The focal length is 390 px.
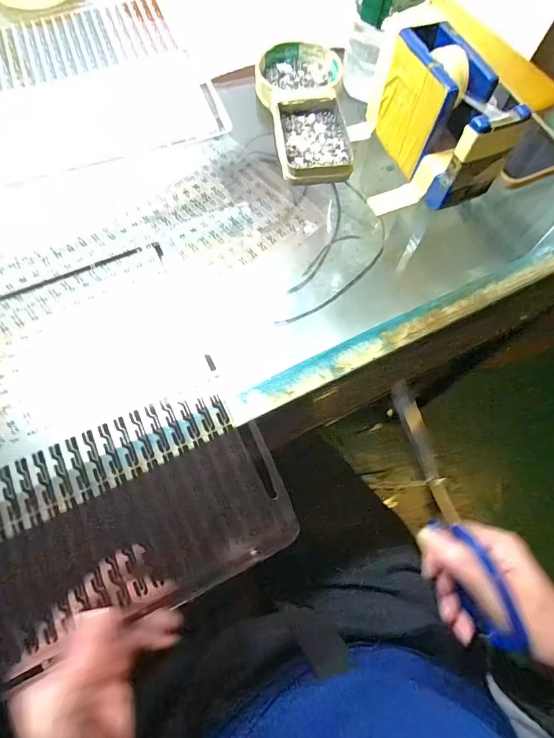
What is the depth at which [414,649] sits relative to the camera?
33.3 centimetres

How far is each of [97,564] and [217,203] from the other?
276mm

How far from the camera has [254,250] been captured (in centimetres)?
30.6

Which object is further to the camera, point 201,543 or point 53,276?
point 53,276

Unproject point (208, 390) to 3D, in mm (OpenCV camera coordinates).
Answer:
(-46, 14, 260)

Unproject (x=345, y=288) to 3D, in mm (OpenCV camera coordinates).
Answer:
(86, -102, 487)

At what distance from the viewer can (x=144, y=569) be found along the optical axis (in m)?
0.227

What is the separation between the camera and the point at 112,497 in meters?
0.234

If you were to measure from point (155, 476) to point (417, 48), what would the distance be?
35.1 cm

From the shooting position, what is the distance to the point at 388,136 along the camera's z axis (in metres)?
0.337

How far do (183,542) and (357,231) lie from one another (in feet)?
1.441

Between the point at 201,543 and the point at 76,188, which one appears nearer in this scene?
the point at 201,543

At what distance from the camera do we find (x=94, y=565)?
223 mm

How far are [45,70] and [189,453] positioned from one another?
51.2 centimetres

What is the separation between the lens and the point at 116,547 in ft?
0.746

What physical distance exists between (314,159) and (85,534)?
1.102 ft

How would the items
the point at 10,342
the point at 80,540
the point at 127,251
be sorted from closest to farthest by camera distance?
1. the point at 80,540
2. the point at 10,342
3. the point at 127,251

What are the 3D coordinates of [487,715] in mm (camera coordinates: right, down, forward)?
(160, 264, 293)

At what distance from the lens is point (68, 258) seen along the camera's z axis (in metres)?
0.297

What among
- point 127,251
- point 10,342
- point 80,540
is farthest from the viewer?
point 127,251

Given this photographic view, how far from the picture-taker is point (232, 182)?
332mm

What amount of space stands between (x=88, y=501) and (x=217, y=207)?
0.240 metres
